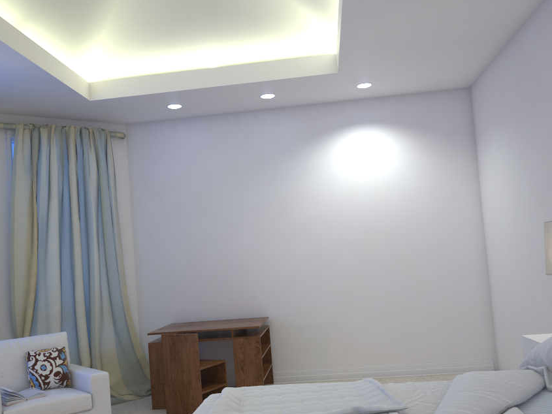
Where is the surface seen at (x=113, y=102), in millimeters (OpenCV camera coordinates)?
(-1344, -859, 4784)

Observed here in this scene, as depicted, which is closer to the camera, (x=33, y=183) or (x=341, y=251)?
(x=33, y=183)

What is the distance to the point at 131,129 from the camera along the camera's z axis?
216 inches

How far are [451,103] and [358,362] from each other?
2451mm

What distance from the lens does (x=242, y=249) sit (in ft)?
17.4

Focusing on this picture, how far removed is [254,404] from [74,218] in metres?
3.30

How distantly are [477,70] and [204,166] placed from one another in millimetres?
2482

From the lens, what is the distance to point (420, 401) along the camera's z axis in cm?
214

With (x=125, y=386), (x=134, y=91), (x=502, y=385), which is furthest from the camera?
(x=125, y=386)

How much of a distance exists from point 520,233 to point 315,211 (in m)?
1.78

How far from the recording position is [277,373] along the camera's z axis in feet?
16.9

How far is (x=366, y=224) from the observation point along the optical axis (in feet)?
17.1

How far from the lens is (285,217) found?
5.29 meters

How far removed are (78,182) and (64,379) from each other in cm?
188

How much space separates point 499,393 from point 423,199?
3.31 m

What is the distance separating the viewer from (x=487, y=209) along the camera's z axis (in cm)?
498

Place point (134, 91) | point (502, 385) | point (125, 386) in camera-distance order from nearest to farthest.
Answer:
point (502, 385)
point (134, 91)
point (125, 386)

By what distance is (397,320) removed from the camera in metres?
5.12

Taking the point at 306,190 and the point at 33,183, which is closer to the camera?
the point at 33,183

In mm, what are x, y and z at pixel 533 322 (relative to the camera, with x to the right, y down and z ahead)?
(1796, 811, 4059)

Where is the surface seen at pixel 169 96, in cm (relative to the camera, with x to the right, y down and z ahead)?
(-87, -90, 474)

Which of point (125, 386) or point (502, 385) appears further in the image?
point (125, 386)

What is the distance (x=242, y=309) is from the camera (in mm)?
5248
